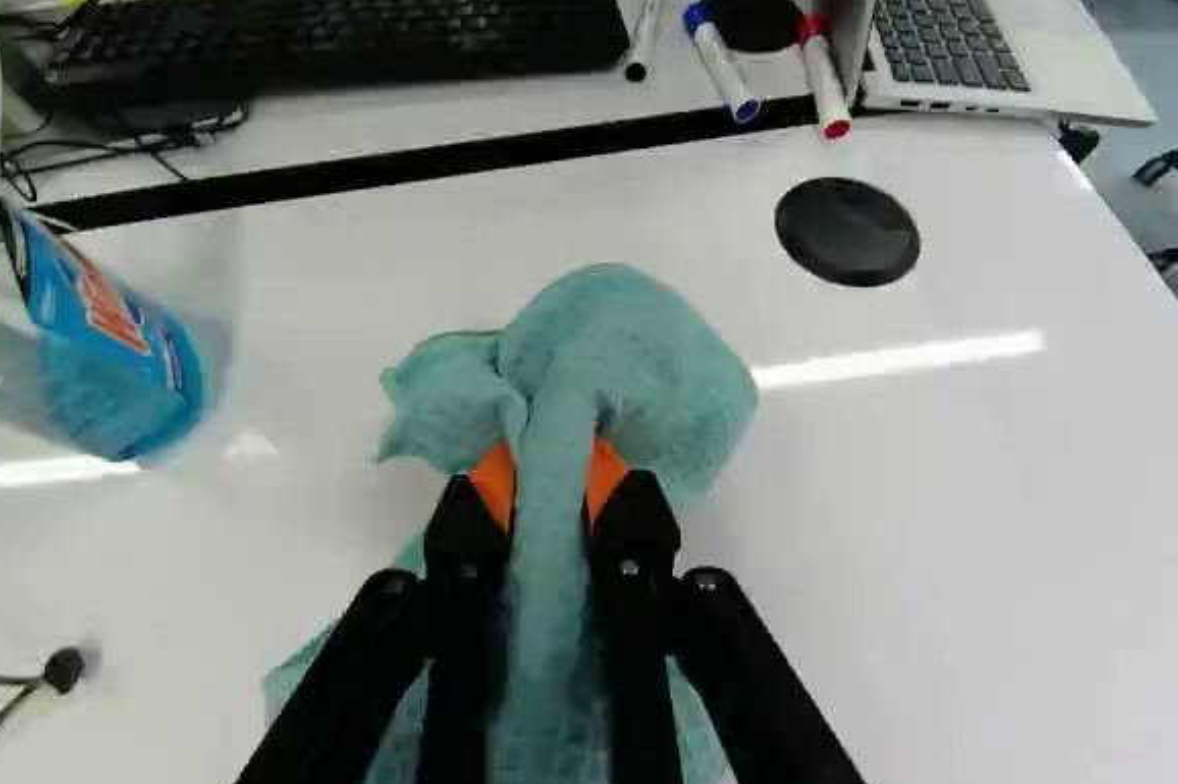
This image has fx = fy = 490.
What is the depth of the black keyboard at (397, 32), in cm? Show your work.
Real span ≈ 42.3 cm
Opposite edges: (49, 60), (620, 15)
Apparent span = √((620 − 49)² + (60 − 15)²) = 573 px
Distance = focal length × real span / apparent span = 490 × 42.3 / 573 = 36.2 cm
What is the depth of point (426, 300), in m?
0.305
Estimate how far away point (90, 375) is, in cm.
21.0
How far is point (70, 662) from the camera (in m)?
0.216
